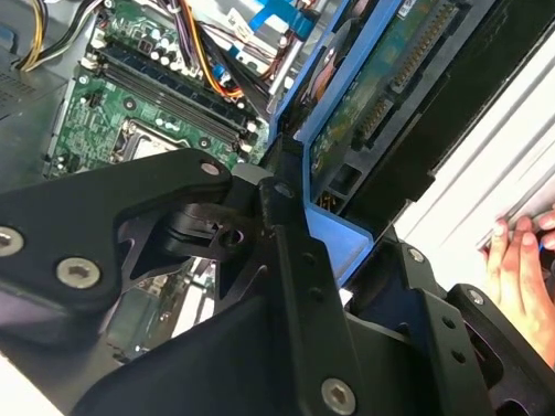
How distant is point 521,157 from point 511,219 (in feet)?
0.239

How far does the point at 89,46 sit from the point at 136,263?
32.3cm

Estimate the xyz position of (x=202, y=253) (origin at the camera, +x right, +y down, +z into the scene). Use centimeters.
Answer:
(-1.9, 1.2, 11.5)

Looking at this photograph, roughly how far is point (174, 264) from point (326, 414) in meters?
0.064

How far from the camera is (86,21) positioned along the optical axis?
0.374 meters

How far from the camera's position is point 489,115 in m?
0.406

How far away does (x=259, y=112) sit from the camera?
1.083 feet

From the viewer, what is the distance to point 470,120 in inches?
4.03

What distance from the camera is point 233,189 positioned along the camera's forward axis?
0.121 m

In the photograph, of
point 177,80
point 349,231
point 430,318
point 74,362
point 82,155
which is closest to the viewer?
point 74,362

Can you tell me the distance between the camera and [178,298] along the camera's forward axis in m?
0.480

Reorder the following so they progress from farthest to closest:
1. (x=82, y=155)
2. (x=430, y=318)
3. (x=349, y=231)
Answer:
1. (x=82, y=155)
2. (x=349, y=231)
3. (x=430, y=318)

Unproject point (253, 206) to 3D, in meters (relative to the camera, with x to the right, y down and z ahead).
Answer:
(-0.007, 0.000, 0.122)

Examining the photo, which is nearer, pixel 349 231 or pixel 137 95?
pixel 349 231

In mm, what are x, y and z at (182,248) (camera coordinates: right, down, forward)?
(-24, 10, 112)

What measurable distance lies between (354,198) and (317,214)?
13 millimetres

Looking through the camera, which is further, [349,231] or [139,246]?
[349,231]

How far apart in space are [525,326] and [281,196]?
1.457ft

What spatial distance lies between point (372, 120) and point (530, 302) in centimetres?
42.2

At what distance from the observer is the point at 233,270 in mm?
113

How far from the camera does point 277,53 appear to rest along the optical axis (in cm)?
31.9

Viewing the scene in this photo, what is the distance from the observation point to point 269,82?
33.1 cm

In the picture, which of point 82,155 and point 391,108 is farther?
point 82,155
